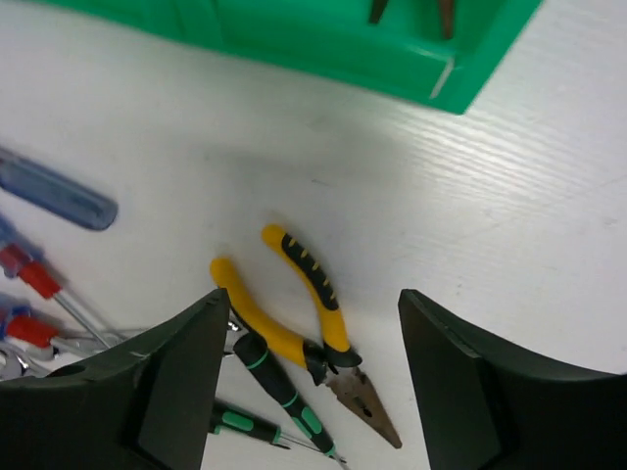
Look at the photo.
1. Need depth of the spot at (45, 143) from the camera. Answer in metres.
0.214 metres.
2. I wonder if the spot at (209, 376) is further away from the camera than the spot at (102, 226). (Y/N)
N
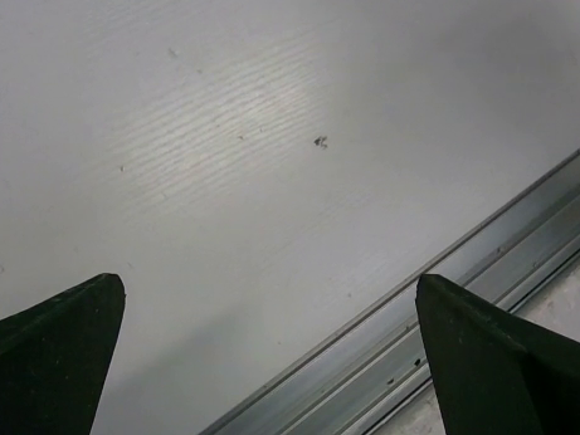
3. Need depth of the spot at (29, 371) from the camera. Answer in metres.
0.095 metres.
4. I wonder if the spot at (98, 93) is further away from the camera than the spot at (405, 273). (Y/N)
N
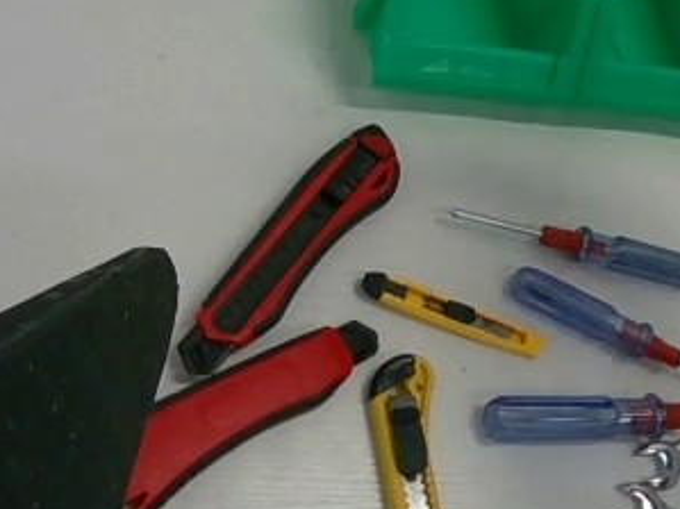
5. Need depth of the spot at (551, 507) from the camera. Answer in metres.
0.429 metres.
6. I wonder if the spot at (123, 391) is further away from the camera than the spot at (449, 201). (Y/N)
N
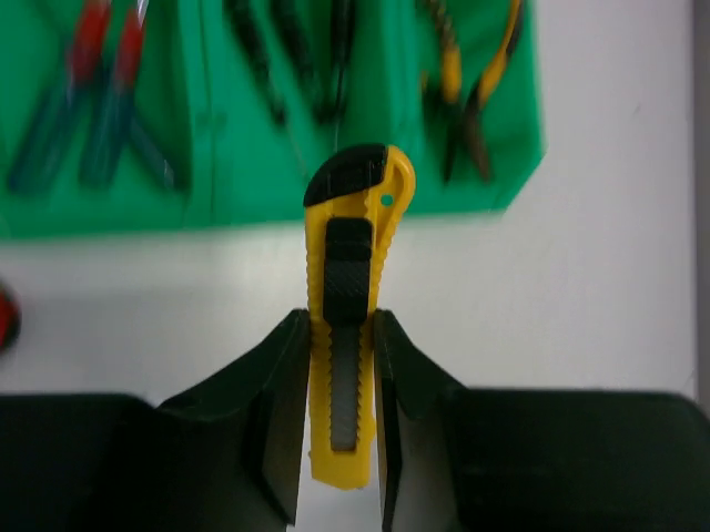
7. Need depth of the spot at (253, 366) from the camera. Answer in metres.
0.093 metres.
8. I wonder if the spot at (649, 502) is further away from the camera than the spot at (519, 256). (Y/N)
N
